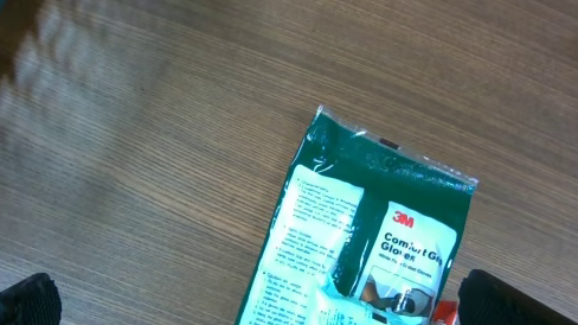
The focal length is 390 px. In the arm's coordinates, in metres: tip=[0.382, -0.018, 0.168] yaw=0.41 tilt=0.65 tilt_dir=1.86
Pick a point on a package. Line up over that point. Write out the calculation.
Package: pixel (363, 239)
Spot straight below the gripper: (236, 255)
Gap right in the image ~ 0.087 m
Gap up in the image ~ 0.012 m
Image right, in the arm's axes = (cos(yaw), sin(yaw)) = (cos(0.41), sin(0.41)) = (0.917, 0.399)
Image up, in the arm's axes = (-sin(yaw), cos(yaw)) = (-0.399, 0.917)
Move = gap right * image right + gap up * image up = 0.087 * (0.917, 0.399) + 0.012 * (-0.399, 0.917) = (0.075, 0.046) m
New position = tip + move = (0.382, -0.018) + (0.075, 0.046) = (0.457, 0.028) m
Distance to move = sqrt(0.075**2 + 0.046**2) = 0.088 m
Lined up already (within 0.02 m)? 0.088 >= 0.02, so no
